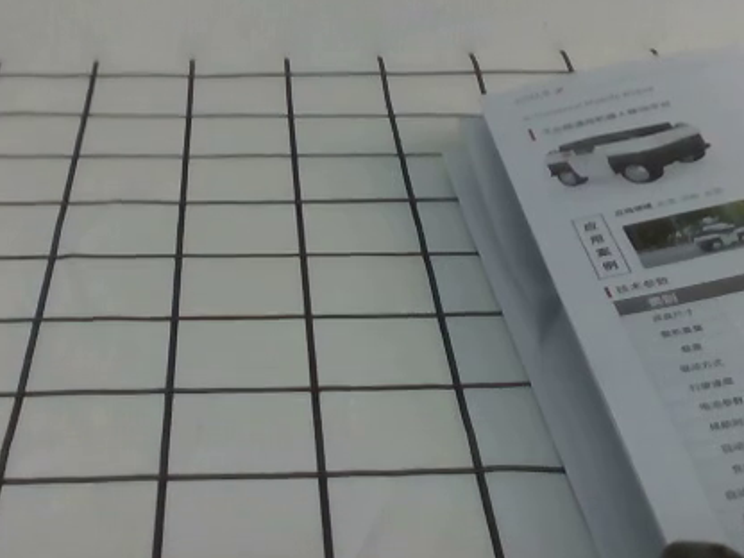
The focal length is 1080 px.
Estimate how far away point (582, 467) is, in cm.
33.3
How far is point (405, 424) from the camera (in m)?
0.353
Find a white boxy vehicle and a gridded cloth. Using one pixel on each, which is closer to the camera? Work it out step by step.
White boxy vehicle: pixel (637, 154), depth ≈ 42.5 cm
Gridded cloth: pixel (152, 456), depth ≈ 34.1 cm
Comparison: 34.1 < 42.5
Closer: gridded cloth
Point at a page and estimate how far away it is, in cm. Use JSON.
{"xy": [705, 197], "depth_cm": 39.9}
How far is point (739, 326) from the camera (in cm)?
34.8
